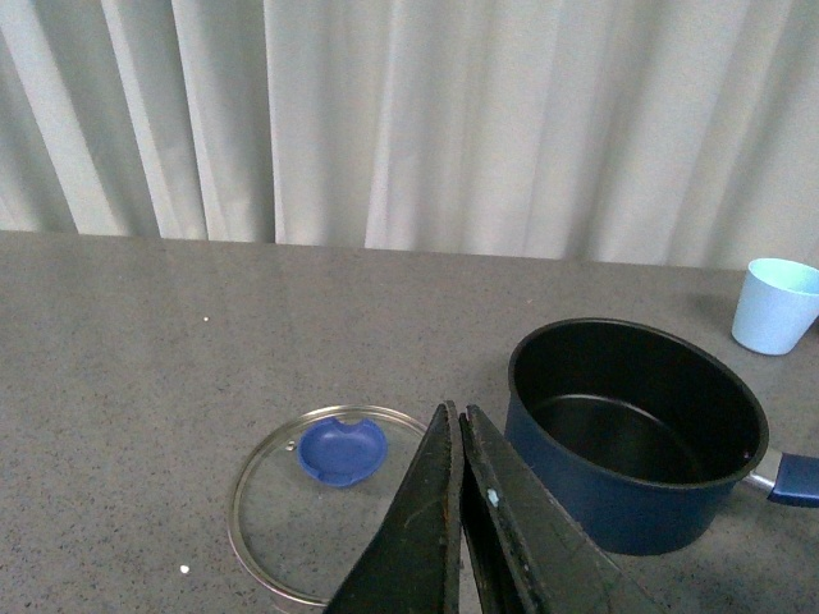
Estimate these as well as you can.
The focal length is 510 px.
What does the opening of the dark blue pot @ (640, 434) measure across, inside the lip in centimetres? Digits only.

16.1

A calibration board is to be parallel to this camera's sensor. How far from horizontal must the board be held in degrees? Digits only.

59

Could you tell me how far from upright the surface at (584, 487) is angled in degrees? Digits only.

11

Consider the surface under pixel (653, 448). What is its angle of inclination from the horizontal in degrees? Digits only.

3

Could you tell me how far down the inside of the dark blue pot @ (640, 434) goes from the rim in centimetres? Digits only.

8.0

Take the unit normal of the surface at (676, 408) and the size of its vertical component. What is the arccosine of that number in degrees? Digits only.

88

